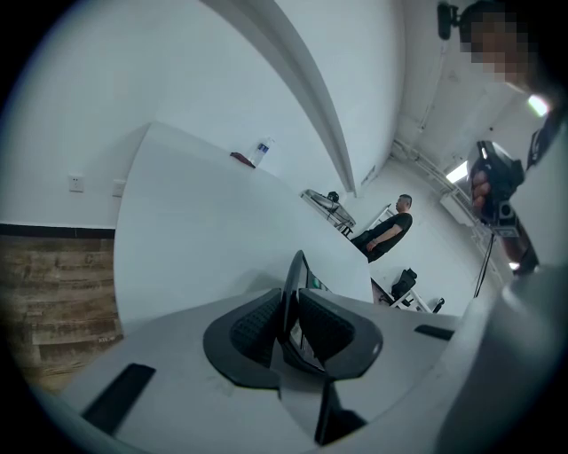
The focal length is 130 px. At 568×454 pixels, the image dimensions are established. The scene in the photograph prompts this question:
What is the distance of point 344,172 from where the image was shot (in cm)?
189.9

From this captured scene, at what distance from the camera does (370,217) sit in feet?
9.708

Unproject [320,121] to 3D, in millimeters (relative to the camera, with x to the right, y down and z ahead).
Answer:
(288, -844, 896)

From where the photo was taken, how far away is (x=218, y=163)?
0.424 m

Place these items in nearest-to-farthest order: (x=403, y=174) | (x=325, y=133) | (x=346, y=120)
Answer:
(x=346, y=120) < (x=325, y=133) < (x=403, y=174)

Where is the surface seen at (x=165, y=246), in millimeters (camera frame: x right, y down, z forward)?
(-128, 23, 115)

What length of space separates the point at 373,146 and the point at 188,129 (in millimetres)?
2164

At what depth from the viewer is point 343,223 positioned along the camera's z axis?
1.481 m

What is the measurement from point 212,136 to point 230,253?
688 millimetres

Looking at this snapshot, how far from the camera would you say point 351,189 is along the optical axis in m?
2.624

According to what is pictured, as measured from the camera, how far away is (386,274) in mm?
2560

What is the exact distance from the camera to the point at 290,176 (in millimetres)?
1203

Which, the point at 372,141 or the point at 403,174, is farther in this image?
the point at 403,174

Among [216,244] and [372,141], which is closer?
[216,244]

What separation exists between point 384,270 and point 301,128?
3.288 metres

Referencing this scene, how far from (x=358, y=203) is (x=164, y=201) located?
11.767 feet

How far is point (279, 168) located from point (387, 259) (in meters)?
3.101

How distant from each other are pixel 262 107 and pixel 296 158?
53.5cm

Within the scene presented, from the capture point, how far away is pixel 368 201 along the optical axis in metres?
2.981

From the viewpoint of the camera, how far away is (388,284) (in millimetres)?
2518

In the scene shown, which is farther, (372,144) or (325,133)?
(372,144)

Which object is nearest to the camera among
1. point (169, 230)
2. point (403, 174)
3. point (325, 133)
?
point (169, 230)

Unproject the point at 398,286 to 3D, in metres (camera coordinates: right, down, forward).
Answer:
(2.380, 1.278, 2.159)
